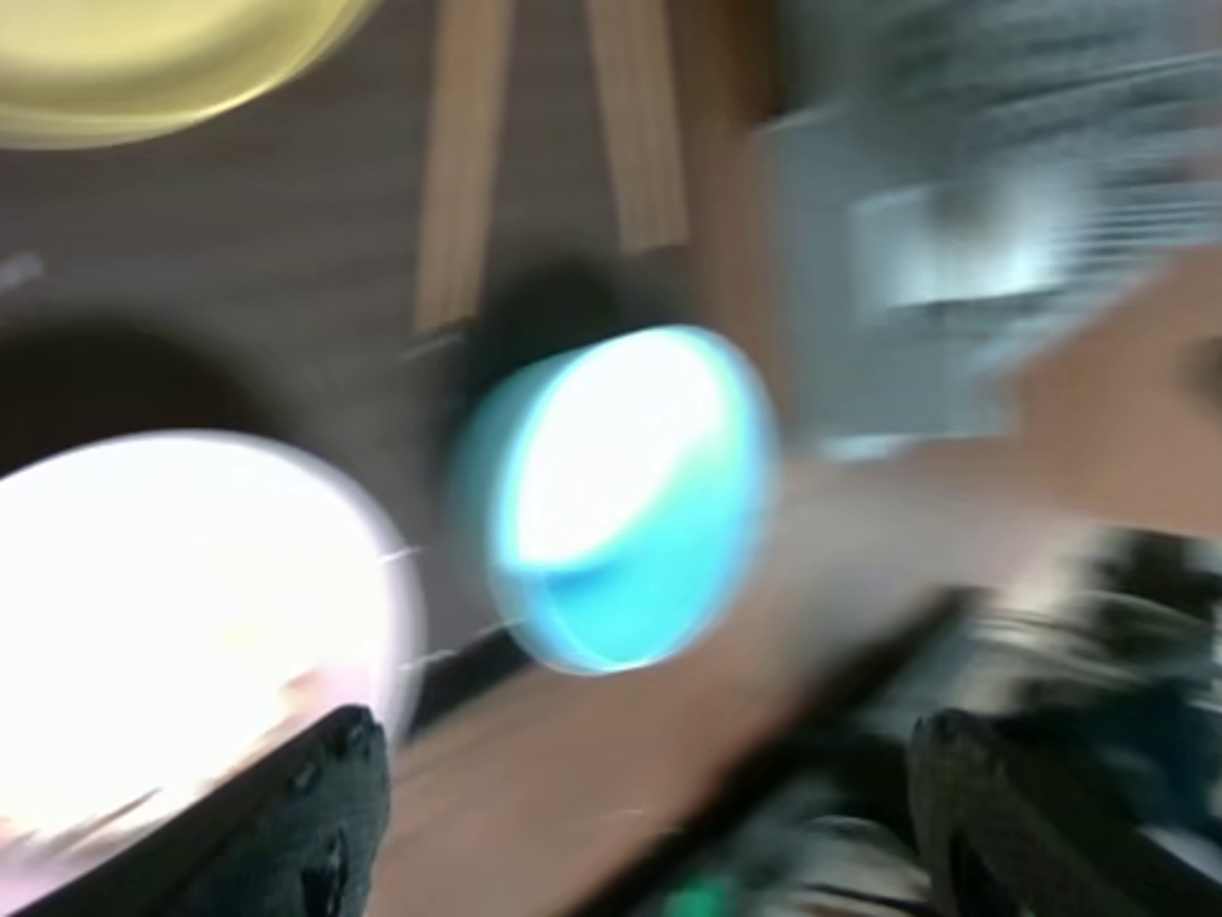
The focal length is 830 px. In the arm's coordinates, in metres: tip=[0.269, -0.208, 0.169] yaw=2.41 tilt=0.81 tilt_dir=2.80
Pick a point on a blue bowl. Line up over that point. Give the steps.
Blue bowl: at (617, 459)
Where the gripper would land: (192, 505)
Offset right in the picture ≈ 0.149 m
Offset up in the picture ≈ -0.004 m
Picture right, in the arm's axes = (cos(yaw), sin(yaw)) = (cos(2.41), sin(2.41)) = (-0.744, 0.668)
Picture up, in the arm's axes = (-sin(yaw), cos(yaw)) = (-0.668, -0.744)
Move = offset right * picture right + offset up * picture up = 0.149 * (-0.744, 0.668) + (-0.004) * (-0.668, -0.744) = (-0.108, 0.103) m
New position = tip + move = (0.269, -0.208) + (-0.108, 0.103) = (0.161, -0.105) m
Length of the move = sqrt((-0.108)^2 + 0.103^2) = 0.149 m
Lined up already (within 0.02 m)? 0.149 >= 0.02, so no
